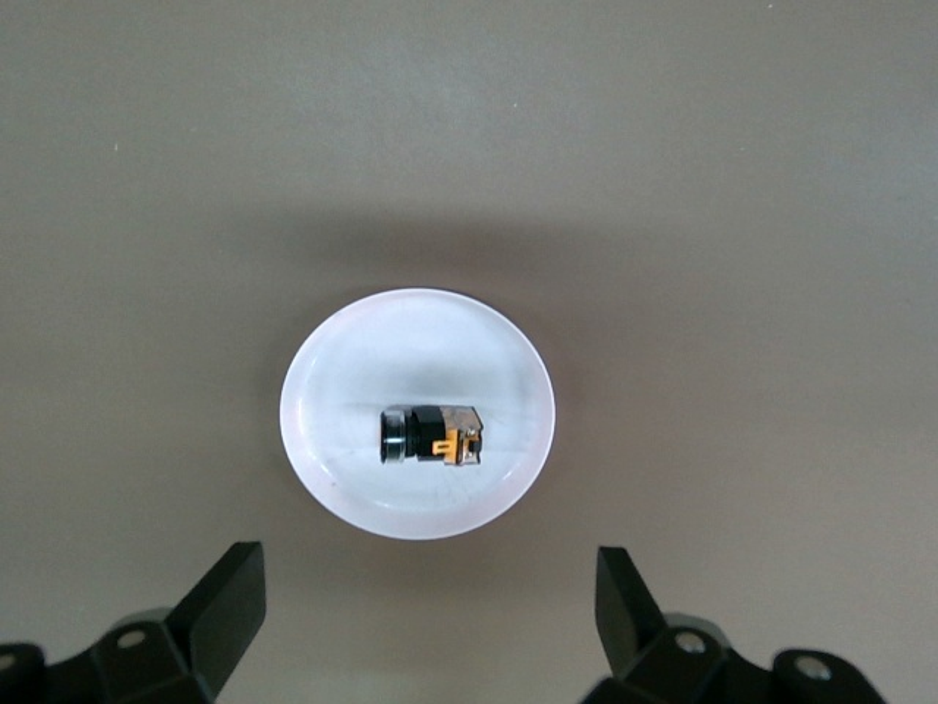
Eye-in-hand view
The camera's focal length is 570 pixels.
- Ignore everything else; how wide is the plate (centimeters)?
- Around 18.5 cm.
